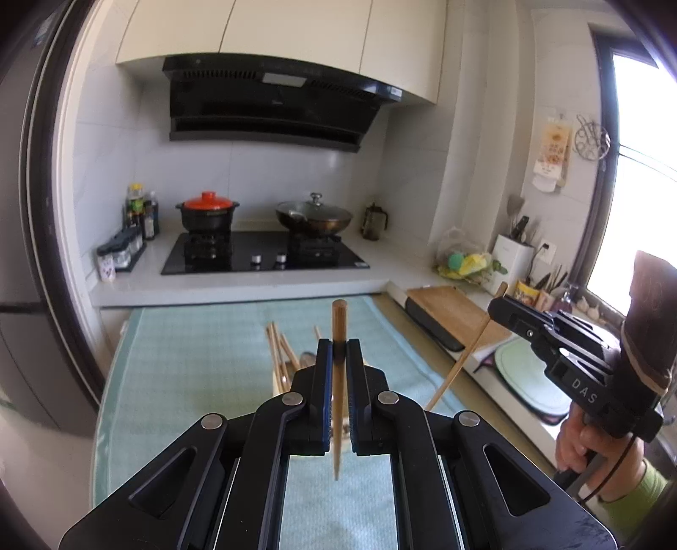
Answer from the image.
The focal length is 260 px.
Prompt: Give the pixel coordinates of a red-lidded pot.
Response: (206,211)

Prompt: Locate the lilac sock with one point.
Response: Not in this picture

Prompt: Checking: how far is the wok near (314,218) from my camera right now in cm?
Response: 91 centimetres

